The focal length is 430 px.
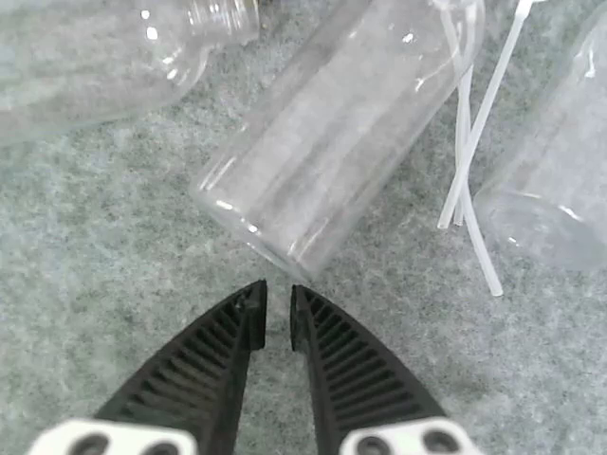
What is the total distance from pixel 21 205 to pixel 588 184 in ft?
0.615

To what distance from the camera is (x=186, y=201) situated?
13.3 cm

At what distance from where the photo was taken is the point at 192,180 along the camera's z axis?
0.133 m

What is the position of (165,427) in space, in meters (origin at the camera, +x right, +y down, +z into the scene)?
(-0.026, 0.035, 0.076)

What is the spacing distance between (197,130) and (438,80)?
0.083m

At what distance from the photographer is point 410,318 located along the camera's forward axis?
5.58 inches

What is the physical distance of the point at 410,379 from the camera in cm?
9.4

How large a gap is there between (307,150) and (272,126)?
0.014 m

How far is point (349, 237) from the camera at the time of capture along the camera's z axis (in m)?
0.140

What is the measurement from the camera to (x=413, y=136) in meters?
0.145

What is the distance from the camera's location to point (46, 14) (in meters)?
0.128

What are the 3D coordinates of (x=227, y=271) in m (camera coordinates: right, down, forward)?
(-0.026, 0.013, 0.133)

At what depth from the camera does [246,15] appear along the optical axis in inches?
5.40

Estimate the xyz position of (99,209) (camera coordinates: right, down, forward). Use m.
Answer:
(-0.064, -0.006, 0.129)

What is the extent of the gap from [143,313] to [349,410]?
2.87 inches

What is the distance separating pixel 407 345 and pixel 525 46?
11.4cm

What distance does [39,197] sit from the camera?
0.127m

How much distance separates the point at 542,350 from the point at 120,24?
0.571ft
